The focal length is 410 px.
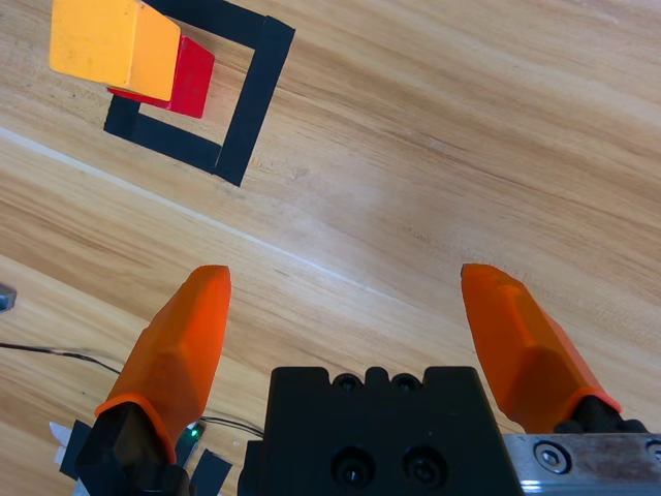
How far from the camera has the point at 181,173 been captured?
271mm

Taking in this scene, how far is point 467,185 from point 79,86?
0.26 m

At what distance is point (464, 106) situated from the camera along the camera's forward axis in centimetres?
23.9

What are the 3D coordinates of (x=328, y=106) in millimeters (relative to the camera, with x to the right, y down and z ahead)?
(-1, -92, 249)

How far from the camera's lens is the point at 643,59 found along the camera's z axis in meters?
0.22

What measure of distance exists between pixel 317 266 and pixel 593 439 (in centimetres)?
20.8

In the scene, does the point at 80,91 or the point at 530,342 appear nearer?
the point at 530,342

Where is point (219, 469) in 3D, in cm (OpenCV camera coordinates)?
(-8.7, 16.8, 31.6)

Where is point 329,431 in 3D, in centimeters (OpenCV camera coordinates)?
(0.0, 3.0, 6.9)

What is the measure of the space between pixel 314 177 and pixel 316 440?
8.23 inches

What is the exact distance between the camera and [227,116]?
259mm

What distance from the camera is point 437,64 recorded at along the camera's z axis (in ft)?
0.78

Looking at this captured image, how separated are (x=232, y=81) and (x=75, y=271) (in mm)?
181

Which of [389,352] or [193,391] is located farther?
[389,352]

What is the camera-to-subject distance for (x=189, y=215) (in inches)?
10.87

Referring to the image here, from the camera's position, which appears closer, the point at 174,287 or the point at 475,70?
the point at 475,70

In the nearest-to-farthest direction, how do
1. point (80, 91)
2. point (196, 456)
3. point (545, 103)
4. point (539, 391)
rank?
point (539, 391) → point (545, 103) → point (80, 91) → point (196, 456)

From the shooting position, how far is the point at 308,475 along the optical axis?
6.2 centimetres

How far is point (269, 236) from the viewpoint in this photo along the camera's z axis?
272mm

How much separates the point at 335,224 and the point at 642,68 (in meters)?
0.20

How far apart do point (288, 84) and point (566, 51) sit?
0.16m

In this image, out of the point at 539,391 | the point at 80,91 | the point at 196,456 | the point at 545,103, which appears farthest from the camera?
the point at 196,456

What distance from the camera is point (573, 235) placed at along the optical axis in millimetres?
246
